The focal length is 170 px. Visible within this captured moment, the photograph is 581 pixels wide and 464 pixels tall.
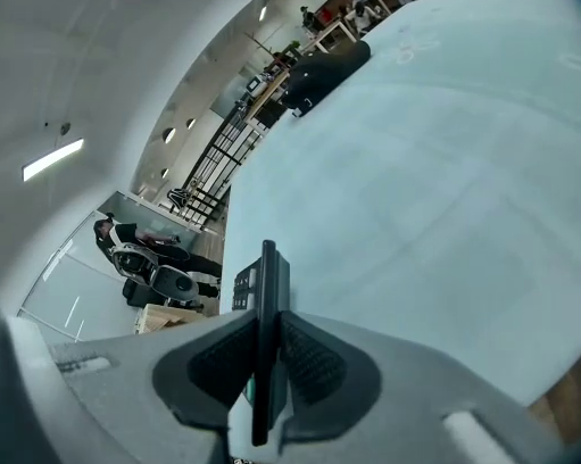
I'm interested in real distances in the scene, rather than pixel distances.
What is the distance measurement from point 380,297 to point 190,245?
4.364 meters

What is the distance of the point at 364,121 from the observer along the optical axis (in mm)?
226

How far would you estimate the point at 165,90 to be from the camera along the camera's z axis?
2101 mm

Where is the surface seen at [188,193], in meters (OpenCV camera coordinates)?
(-1.906, -0.708, 2.824)

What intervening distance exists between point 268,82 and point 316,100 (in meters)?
2.622

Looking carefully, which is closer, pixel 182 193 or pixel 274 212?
pixel 274 212

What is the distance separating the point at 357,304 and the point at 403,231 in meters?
0.071

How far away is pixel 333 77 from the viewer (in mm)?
325

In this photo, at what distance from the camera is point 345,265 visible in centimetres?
16.0

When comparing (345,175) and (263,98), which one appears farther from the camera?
(263,98)

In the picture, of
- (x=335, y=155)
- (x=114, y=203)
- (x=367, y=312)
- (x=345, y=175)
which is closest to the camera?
(x=367, y=312)

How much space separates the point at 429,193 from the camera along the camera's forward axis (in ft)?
0.412

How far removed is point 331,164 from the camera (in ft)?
0.791

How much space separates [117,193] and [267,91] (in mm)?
3788

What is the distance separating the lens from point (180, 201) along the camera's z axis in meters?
2.776

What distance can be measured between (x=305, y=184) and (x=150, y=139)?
13.955 ft

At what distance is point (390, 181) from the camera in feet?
0.523

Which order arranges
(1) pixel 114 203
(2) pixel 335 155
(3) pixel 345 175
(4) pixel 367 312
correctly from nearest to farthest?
1. (4) pixel 367 312
2. (3) pixel 345 175
3. (2) pixel 335 155
4. (1) pixel 114 203

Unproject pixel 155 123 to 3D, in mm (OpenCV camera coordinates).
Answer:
(-2611, -2134, 2391)

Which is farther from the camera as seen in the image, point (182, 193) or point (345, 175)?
point (182, 193)

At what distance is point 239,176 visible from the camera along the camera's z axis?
0.620 metres

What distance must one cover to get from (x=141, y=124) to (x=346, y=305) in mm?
4262

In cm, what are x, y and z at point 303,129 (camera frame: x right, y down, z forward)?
(3.5, -24.9, 37.8)
